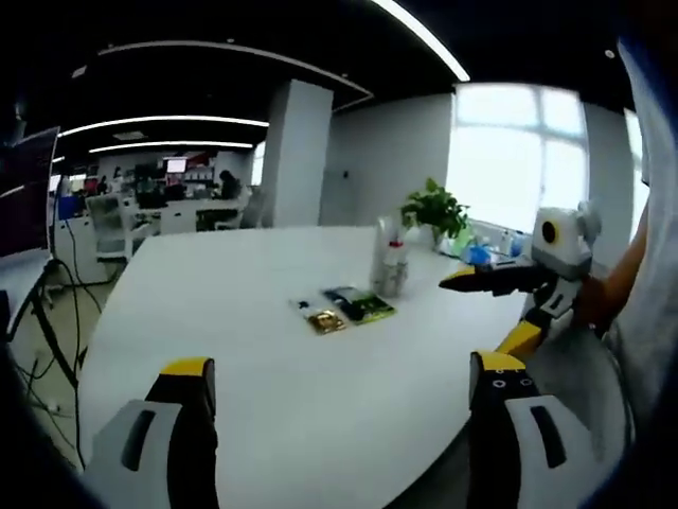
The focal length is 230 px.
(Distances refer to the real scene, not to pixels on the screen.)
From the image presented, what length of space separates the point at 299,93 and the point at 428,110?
1734 mm

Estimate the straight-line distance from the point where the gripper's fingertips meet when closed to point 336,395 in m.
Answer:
0.17

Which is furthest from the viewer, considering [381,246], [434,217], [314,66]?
[314,66]

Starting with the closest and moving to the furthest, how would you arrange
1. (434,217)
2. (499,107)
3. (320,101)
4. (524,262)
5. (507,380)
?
(507,380) < (524,262) < (434,217) < (499,107) < (320,101)

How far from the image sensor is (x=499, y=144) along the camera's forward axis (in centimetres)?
178.6

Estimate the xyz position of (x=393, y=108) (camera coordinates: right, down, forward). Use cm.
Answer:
(74.2, -213.7, 274.0)

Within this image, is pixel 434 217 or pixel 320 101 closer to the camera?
pixel 434 217

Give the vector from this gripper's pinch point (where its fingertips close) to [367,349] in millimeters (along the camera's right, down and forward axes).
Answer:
(41, 100, 210)

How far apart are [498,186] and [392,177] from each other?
1.45 metres

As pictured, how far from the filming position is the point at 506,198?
1835mm

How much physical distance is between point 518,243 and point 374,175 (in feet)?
8.36

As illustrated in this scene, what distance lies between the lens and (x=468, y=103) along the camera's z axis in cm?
193.0

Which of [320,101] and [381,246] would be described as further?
[320,101]

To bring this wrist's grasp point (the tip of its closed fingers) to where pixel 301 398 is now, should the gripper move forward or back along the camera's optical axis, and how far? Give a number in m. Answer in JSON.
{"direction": "forward", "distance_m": 0.102}

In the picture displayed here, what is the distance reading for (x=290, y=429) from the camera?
0.586 feet

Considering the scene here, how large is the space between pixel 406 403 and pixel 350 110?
13.667ft

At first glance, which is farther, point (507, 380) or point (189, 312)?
point (189, 312)

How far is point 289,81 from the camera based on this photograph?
2351 mm

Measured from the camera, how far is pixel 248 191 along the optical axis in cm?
357.7

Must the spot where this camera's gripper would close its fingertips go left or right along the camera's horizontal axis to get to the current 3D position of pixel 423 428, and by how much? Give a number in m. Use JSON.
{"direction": "right", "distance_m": 0.094}

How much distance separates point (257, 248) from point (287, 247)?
0.389 ft

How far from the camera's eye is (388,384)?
0.857 feet

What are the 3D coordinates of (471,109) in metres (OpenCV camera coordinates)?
(1.529, -1.714, 1.925)

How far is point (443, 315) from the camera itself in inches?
17.96

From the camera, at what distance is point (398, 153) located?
2779 millimetres

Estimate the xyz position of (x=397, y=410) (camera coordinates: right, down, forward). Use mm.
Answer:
(66, 187, 216)

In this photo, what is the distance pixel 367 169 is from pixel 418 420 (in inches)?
132.90
